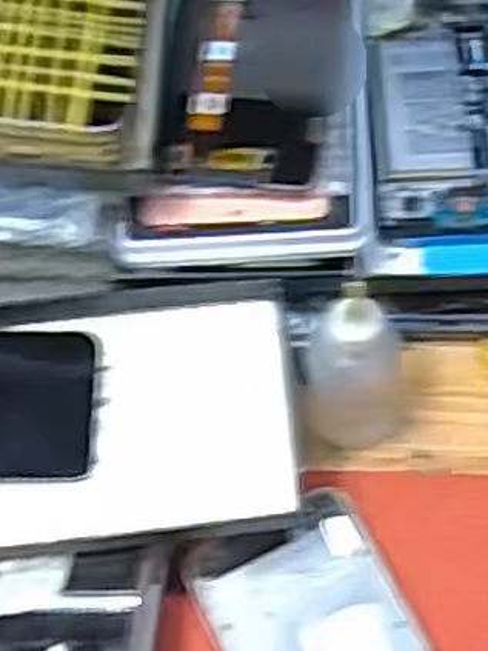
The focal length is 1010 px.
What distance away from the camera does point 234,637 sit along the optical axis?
38.0cm

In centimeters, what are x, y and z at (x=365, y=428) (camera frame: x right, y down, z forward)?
(5.2, 4.4, 42.4)

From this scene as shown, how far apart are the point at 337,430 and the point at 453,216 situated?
103 millimetres

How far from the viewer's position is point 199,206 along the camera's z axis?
0.410 m

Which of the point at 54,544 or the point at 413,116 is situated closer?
the point at 54,544

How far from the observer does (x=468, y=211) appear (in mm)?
427

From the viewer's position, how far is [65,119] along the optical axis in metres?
0.386

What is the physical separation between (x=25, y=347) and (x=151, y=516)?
94mm

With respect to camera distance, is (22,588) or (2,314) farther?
(2,314)

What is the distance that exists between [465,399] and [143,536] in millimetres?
153

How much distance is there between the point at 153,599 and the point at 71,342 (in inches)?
4.50

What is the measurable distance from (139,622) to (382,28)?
282 millimetres

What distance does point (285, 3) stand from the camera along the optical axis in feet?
1.427

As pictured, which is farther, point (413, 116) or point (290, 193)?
point (413, 116)

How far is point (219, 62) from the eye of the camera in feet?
1.392

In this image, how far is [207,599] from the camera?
0.387 m

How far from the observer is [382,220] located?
43.1 cm

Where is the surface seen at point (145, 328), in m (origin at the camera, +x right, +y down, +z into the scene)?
(-0.040, 0.002, 0.426)

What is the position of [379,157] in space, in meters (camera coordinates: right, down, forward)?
(0.059, -0.072, 0.440)

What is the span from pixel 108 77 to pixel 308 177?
84 mm

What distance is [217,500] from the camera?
38.1 centimetres
